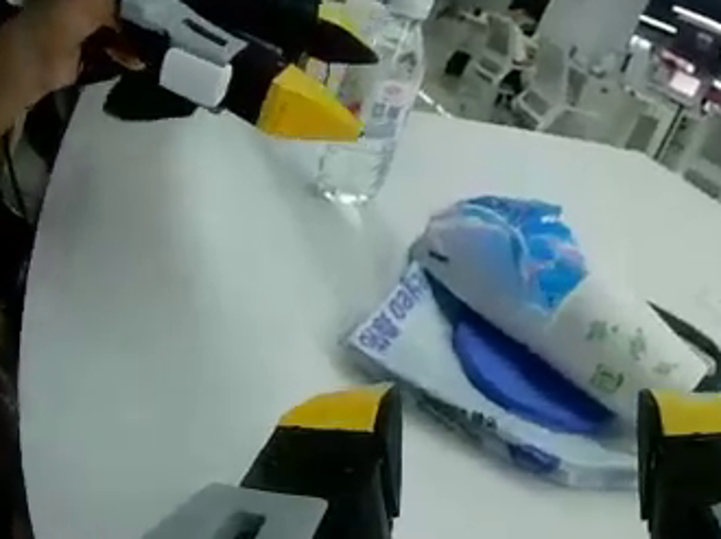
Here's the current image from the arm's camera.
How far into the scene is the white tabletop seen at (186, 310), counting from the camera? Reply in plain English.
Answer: The picture puts the white tabletop seen at (186, 310) at a depth of 9.9in.
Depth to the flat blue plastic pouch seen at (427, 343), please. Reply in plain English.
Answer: The distance from the camera to the flat blue plastic pouch seen at (427, 343) is 10.1in.
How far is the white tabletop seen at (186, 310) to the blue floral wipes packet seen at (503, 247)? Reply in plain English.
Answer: A string stretched from the white tabletop seen at (186, 310) to the blue floral wipes packet seen at (503, 247) would measure 7.4in.
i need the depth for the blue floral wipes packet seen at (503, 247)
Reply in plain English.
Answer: The blue floral wipes packet seen at (503, 247) sits 10.3in from the camera.
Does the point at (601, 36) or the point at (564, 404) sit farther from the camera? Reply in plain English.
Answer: Seen from the camera, of the point at (601, 36) and the point at (564, 404) the further one is the point at (601, 36).
